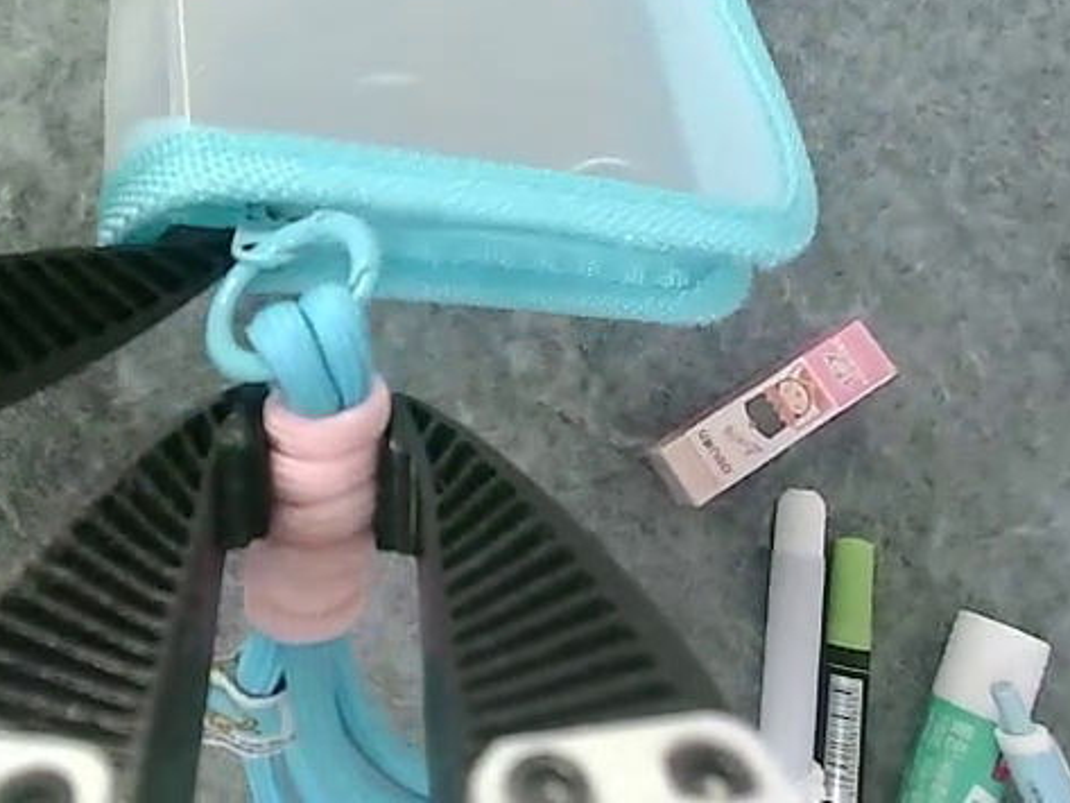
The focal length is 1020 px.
- How long is the pink eraser box physically?
1. 6.1 centimeters 2. 1.9 centimeters 3. 3.4 centimeters
- 1
- Checking: how far is the white pen located at (795, 625) from the green pen located at (847, 625)?
1. 9.6 centimeters 2. 1.4 centimeters 3. 5.0 centimeters 4. 2.7 centimeters
- 2
- The pink eraser box: how wide?
- 1.6 centimeters
